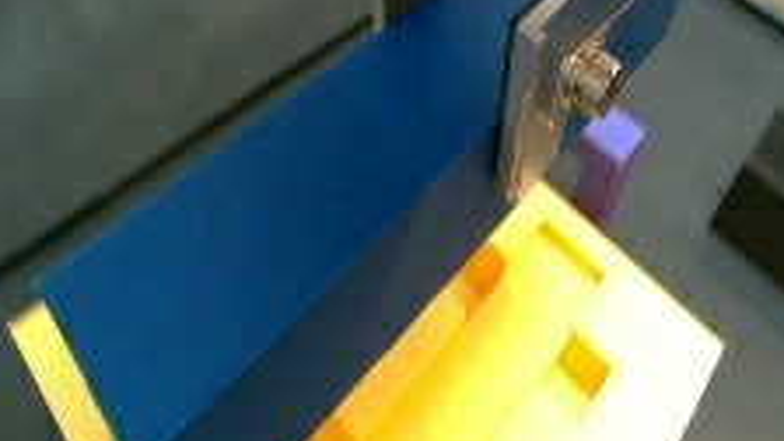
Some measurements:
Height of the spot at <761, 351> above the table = 0.0 inches
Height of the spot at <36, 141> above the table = 1.3 inches
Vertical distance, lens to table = 10.6 inches
